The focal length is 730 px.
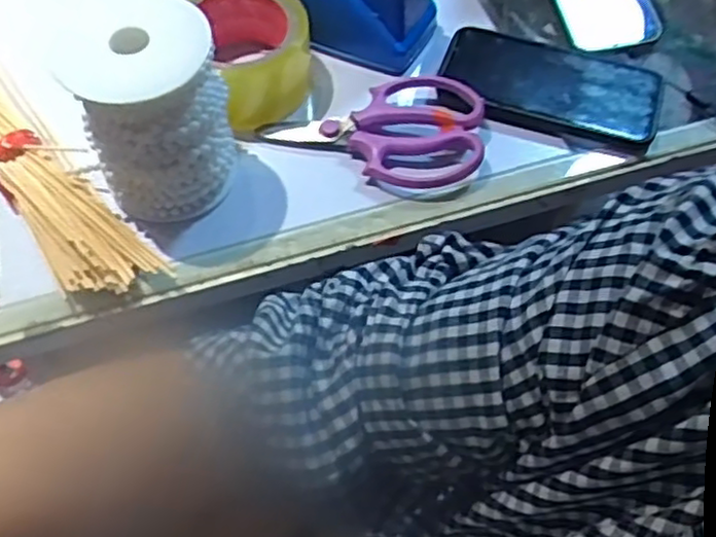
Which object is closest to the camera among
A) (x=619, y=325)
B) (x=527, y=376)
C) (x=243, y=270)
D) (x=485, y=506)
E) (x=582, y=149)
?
(x=619, y=325)

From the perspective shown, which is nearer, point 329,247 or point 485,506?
point 485,506

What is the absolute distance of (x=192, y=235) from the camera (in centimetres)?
48.9

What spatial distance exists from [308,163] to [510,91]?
160 mm

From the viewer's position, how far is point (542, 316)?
253 millimetres

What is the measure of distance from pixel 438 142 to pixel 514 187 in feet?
0.204

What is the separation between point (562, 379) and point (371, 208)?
0.898 ft

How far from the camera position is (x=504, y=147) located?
1.738 ft

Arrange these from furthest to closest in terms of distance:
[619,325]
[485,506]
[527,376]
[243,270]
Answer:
[243,270]
[485,506]
[527,376]
[619,325]

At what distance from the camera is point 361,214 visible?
497mm

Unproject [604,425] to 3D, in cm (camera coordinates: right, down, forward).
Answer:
(7.9, 5.0, 23.3)

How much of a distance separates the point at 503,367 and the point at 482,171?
0.281 meters

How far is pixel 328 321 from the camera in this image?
0.933 feet

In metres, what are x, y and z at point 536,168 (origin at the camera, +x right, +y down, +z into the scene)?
(0.127, -0.071, 0.519)

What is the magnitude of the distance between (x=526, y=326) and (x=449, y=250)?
6.0cm

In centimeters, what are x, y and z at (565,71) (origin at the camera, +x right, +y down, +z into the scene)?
(15.5, -14.7, 54.6)

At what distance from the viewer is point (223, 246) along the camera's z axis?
1.592 ft

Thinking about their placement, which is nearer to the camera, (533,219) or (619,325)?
(619,325)

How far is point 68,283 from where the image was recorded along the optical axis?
0.446 metres

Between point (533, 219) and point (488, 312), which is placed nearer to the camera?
point (488, 312)

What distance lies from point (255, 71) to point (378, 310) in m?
0.273

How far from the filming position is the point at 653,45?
0.580 meters

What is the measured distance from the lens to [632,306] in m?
0.225
